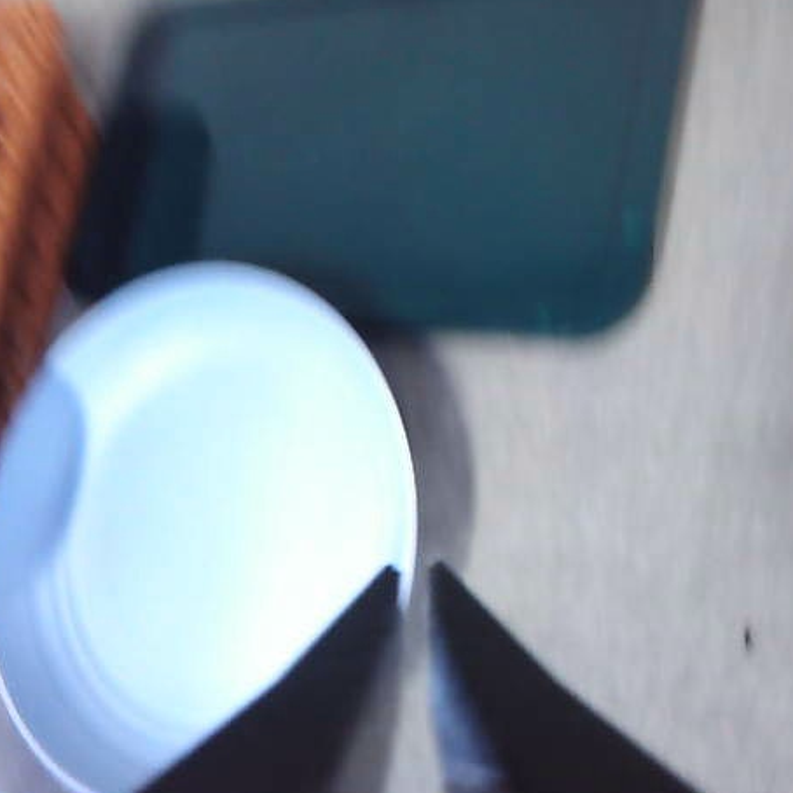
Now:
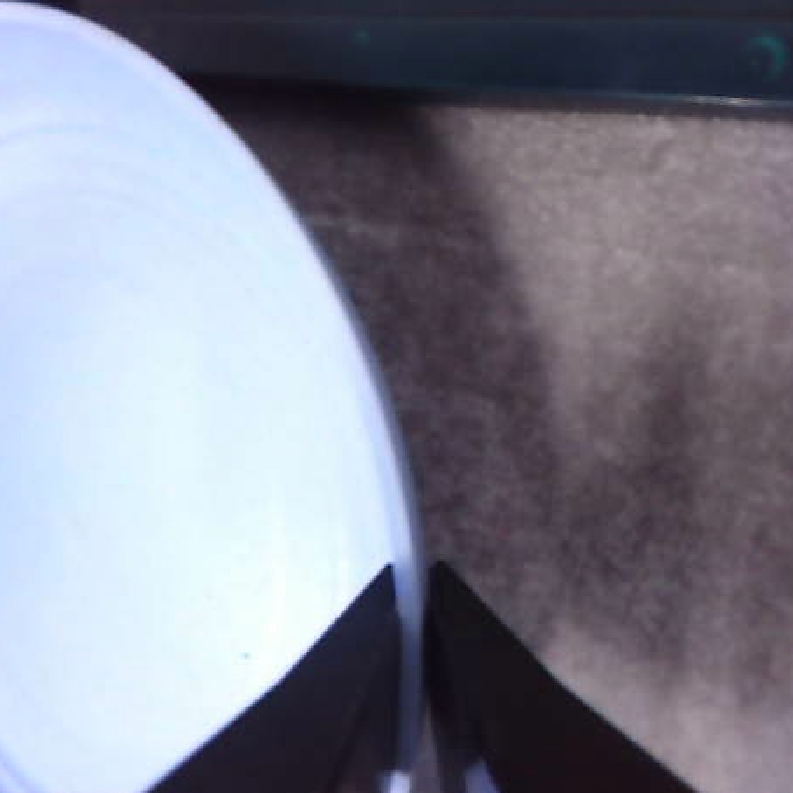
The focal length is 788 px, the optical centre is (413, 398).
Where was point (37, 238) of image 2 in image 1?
[205, 394]
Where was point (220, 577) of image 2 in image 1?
[295, 564]
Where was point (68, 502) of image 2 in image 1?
[200, 537]
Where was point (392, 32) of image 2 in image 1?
[399, 308]
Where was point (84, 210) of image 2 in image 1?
[237, 379]
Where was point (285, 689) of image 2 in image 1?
on the gripper
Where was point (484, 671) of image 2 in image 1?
on the gripper
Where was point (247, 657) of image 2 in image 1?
[307, 606]
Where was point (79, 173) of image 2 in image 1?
[239, 362]
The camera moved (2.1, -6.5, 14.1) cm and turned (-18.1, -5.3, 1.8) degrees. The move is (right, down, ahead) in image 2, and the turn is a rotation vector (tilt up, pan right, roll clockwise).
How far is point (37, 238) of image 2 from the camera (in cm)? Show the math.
In image 1: (205, 394)
Lens distortion: small
Without the rotation = (205, 394) rotated by (18.1, 5.3, -1.8) degrees = (269, 144)
Parallax in x = 269 − 37 = 232 px
Pixels from centre = 269 − 413 = -144 px
Depth = (focal length × move right − pixels from centre × move ahead) ÷ parallax = (788 × 2.1 − (-144) × 14.1) ÷ 232 = (1654.8 − (-2030.4)) ÷ 232 = 3685.2 ÷ 232 = 15.9 cm
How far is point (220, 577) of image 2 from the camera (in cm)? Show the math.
In image 1: (295, 564)
Lens distortion: small
Without the rotation = (295, 564) rotated by (18.1, 5.3, -1.8) degrees = (372, 314)
Parallax in y = 314 − 577 = -263 px
Pixels from centre = 314 − 398 = -84 px
Depth = (focal length × move down − pixels from centre × move ahead) ÷ parallax = (788 × (-6.5) − (-84) × 14.1) ÷ (-263) = (-5122 − (-1184.4)) ÷ (-263) = -3937.6 ÷ (-263) = 15.0 cm
